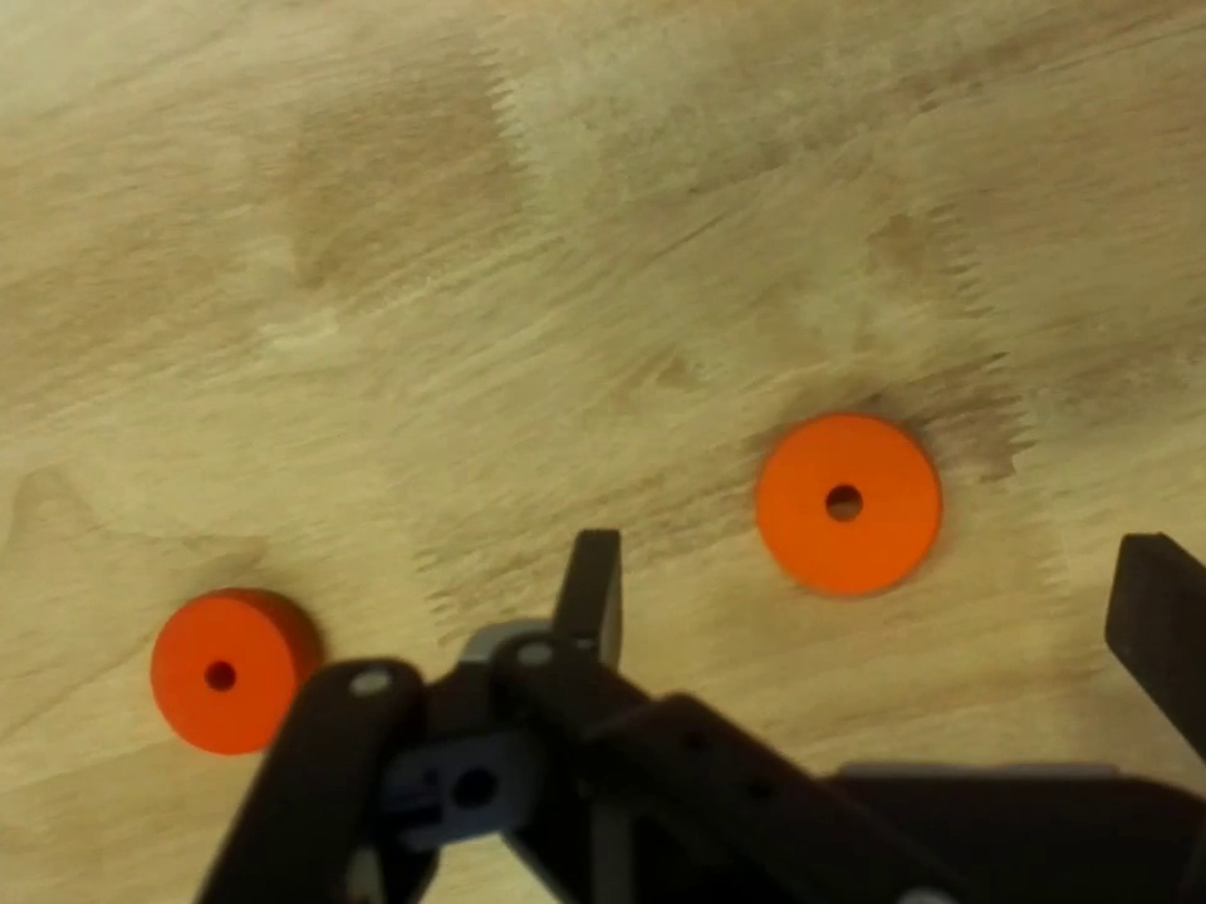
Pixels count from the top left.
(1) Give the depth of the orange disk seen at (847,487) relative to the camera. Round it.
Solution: The orange disk seen at (847,487) lies at roughly 7 in from the camera.
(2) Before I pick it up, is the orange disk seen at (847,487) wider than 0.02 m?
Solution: Yes.
